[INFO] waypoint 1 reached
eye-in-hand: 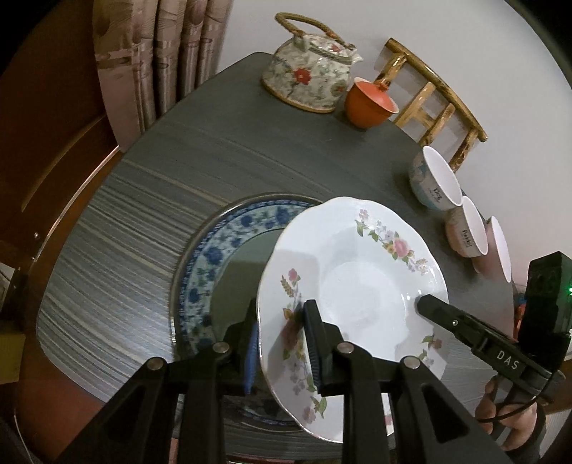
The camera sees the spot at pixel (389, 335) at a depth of 15.4 cm.
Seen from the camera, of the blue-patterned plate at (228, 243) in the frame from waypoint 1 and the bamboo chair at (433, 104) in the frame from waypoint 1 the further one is the bamboo chair.
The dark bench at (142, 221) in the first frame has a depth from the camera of 16.3 cm.
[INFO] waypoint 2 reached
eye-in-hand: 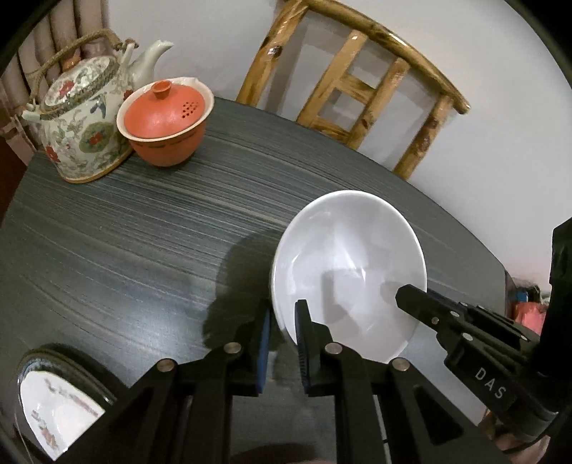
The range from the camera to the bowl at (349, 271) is 17.2 cm.
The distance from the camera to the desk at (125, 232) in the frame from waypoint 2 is 17.2 cm.
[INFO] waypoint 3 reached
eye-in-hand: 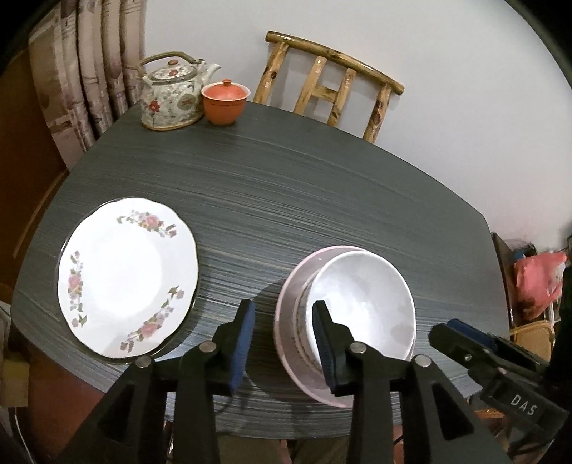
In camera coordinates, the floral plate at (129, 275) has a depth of 19.7 cm.
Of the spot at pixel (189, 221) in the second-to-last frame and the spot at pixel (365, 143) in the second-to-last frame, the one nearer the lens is the spot at pixel (189, 221) in the second-to-last frame.
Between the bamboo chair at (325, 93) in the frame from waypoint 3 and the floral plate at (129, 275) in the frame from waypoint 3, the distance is 61.9 cm.
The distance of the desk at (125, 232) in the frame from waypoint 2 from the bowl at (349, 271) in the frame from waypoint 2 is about 20.8 cm.
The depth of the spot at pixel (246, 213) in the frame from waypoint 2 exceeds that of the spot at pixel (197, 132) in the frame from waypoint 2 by 5.5 cm.
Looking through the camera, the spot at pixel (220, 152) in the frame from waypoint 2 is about 22.2 cm away.
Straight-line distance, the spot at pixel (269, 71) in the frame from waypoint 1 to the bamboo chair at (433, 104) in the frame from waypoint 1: 51.9 cm.
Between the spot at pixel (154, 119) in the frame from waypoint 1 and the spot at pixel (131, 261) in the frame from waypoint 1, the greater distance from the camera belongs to the spot at pixel (154, 119) in the frame from waypoint 1.
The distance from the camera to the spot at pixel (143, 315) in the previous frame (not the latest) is 16.1 cm.
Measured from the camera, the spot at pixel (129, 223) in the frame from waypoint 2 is 17.5 cm away.
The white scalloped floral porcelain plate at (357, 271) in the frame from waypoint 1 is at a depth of 16.0 cm.
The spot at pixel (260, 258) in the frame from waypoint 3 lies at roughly 27.0 cm from the camera.
